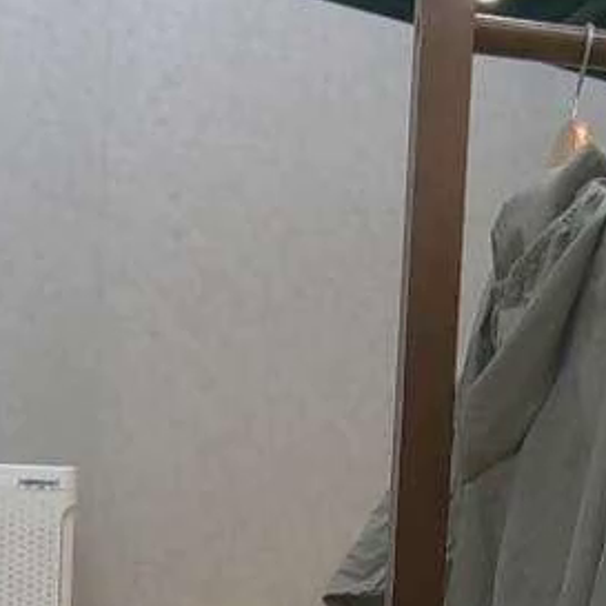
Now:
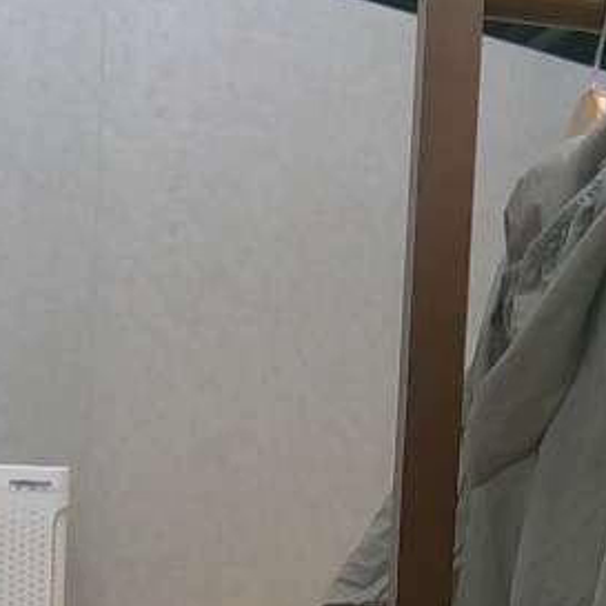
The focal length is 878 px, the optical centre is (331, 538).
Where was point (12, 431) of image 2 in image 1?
[19, 432]
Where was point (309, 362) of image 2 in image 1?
[309, 364]
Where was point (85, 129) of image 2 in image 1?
[90, 137]
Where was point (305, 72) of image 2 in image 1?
[305, 80]
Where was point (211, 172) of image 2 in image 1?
[214, 178]
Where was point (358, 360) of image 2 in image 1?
[357, 362]
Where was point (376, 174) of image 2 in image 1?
[374, 179]
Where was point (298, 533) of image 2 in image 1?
[298, 531]
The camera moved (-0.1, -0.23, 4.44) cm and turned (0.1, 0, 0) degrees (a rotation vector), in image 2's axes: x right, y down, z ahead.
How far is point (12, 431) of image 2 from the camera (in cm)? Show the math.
Match in image 1: (19, 432)
Lens distortion: small
With the camera's turn undone = (19, 432) rotated by (-0.1, 0, 0) degrees = (19, 434)
Shift in x = 19 - 12 = 7 px, too small to triangulate
Estimated depth ≈ 183.5 cm
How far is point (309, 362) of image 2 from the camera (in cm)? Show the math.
Match in image 1: (309, 364)
Lens distortion: small
With the camera's turn undone = (309, 364) rotated by (-0.1, 0, 0) degrees = (309, 366)
Shift in y = 366 - 362 = 4 px, too small to triangulate
Estimated depth ≈ 206.5 cm
